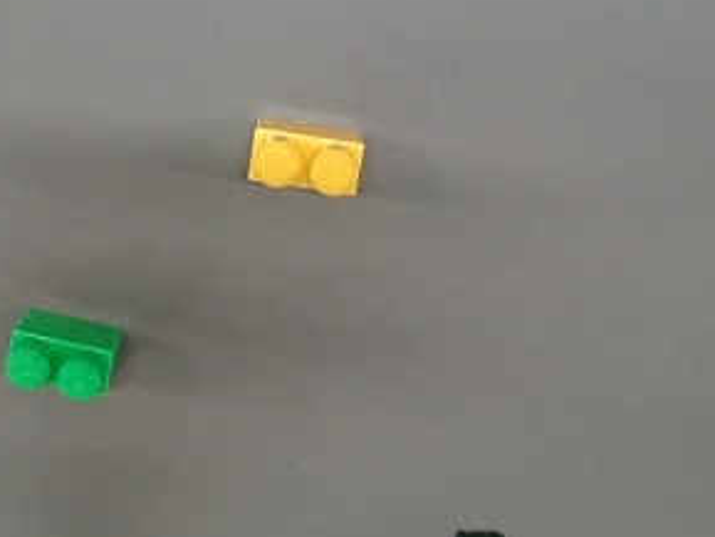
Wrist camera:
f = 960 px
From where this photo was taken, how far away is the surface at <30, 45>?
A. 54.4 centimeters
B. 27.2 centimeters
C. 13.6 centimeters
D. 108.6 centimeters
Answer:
A. 54.4 centimeters
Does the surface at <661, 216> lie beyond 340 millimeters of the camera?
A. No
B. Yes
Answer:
B. Yes
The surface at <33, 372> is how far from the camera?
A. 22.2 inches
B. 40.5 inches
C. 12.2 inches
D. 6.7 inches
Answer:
A. 22.2 inches
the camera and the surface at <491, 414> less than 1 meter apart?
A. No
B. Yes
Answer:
B. Yes
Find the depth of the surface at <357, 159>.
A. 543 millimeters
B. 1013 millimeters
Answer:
A. 543 millimeters
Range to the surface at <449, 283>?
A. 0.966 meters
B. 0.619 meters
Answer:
B. 0.619 meters
